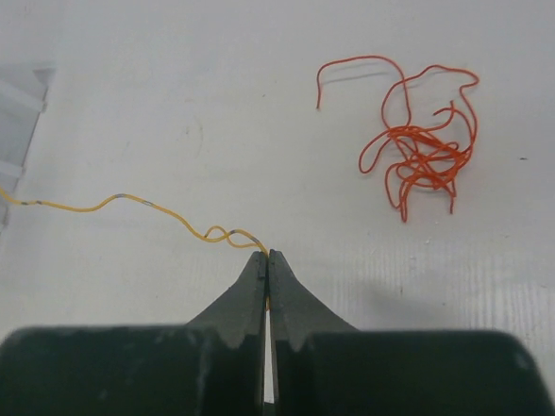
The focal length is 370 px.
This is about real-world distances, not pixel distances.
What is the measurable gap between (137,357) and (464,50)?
1.068ft

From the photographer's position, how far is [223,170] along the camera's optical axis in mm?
340

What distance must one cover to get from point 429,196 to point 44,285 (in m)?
0.396

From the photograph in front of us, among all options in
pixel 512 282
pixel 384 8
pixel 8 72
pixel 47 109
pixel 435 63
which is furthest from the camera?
pixel 47 109

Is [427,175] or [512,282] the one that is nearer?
[512,282]

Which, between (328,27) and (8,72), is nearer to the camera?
(328,27)

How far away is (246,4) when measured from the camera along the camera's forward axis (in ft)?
1.248

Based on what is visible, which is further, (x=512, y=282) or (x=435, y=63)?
(x=435, y=63)

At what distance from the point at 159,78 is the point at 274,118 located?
155 millimetres

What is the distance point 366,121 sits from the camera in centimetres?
30.0

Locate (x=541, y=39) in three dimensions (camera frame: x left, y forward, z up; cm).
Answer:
(-18.8, 26.6, 12.0)

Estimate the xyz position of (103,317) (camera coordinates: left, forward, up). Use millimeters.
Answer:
(170, 351, -107)

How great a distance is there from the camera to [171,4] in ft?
1.394

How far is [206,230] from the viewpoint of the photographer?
33.1cm

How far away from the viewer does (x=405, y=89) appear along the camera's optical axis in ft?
0.962

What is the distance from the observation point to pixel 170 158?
0.368 metres

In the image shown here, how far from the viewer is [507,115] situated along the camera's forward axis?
0.262 m

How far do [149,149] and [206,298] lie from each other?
0.558 ft

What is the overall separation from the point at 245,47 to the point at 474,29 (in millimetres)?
201

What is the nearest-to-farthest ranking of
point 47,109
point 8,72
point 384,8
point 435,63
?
1. point 435,63
2. point 384,8
3. point 8,72
4. point 47,109

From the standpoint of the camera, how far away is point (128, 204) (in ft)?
1.226

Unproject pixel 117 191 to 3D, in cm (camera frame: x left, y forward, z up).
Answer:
(16.9, 38.4, 1.7)

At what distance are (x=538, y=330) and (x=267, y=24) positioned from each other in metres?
0.337
